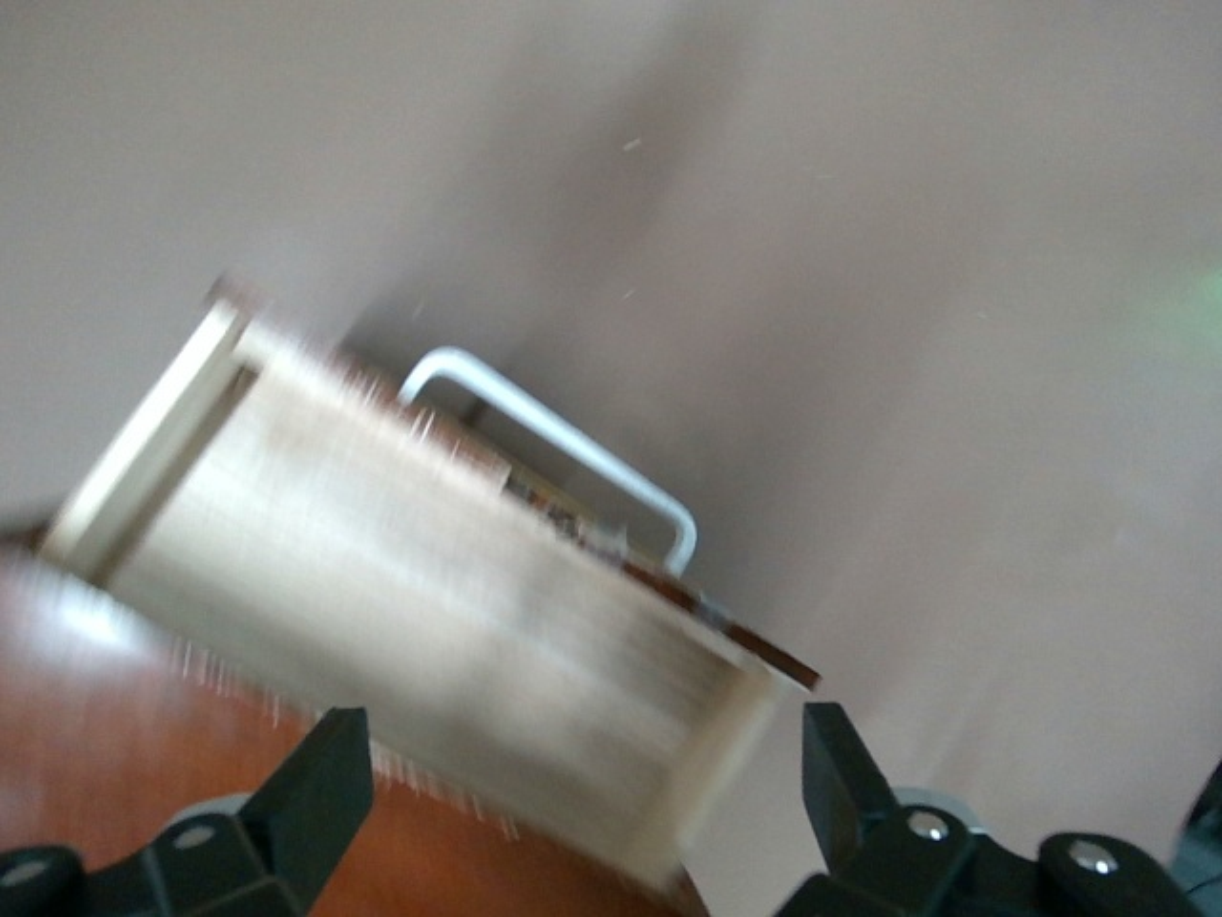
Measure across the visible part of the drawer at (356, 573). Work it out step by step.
Real span ≈ 32.3 cm
Endpoints: (128, 420), (708, 809)
Apparent span = √((708 - 128)² + (809 - 420)²) = 698 px
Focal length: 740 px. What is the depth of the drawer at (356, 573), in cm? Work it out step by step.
Distance from the camera = focal length × real span / apparent span = 740 × 32.3 / 698 = 34.2 cm
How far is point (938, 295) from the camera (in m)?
0.58
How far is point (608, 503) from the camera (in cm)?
52.6
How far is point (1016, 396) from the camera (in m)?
0.60
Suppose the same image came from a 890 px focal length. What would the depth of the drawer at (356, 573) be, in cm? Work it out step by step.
Distance from the camera = focal length × real span / apparent span = 890 × 32.3 / 698 = 41.2 cm
